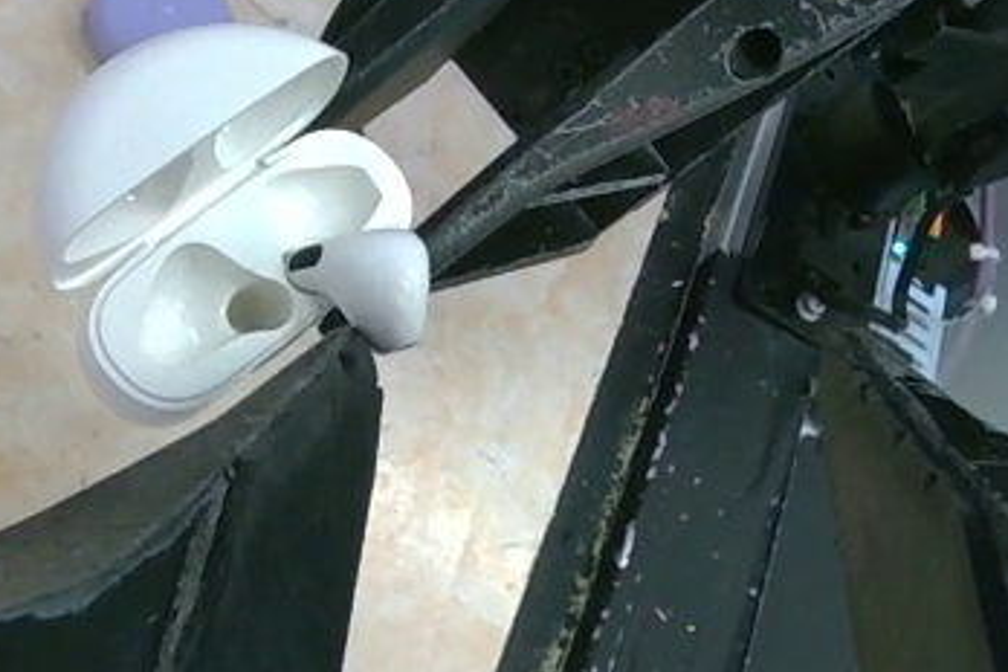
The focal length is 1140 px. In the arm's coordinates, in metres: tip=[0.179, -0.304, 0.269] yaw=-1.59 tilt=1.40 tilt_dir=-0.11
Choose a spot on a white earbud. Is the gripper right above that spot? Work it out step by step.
White earbud: pixel (369, 270)
Where the gripper would land: (231, 632)
Error right in the picture ≈ -0.031 m, after correcting for the viewing angle (in raw pixels, the point is right of the landing spot)
Error up in the picture ≈ 0.006 m
Picture right, in the arm's axes = (cos(yaw), sin(yaw)) = (cos(-1.59), sin(-1.59)) = (-0.019, -1.000)
Picture up, in the arm's axes = (-sin(yaw), cos(yaw)) = (1.000, -0.019)
Move = error right · picture right + error up · picture up = -0.031 · (-0.019, -1.000) + 0.006 · (1.000, -0.019) = (0.007, 0.031) m
New position = tip + move = (0.179, -0.304) + (0.007, 0.031) = (0.186, -0.273) m
Length of the move = √(0.007² + 0.031²) = 0.032 m
Lined up (within 0.02 m)? 0.032 ≥ 0.02, so no
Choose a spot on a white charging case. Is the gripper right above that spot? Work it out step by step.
White charging case: pixel (183, 183)
Where the gripper would land: (231, 632)
Error right in the picture ≈ -0.054 m
Error up in the picture ≈ 0.015 m
Picture right, in the arm's axes = (cos(yaw), sin(yaw)) = (cos(-1.59), sin(-1.59)) = (-0.019, -1.000)
Picture up, in the arm's axes = (-sin(yaw), cos(yaw)) = (1.000, -0.019)
Move = error right · picture right + error up · picture up = -0.054 · (-0.019, -1.000) + 0.015 · (1.000, -0.019) = (0.016, 0.054) m
New position = tip + move = (0.179, -0.304) + (0.016, 0.054) = (0.195, -0.250) m
Length of the move = √(0.016² + 0.054²) = 0.056 m
Lined up (within 0.02 m)? 0.056 ≥ 0.02, so no
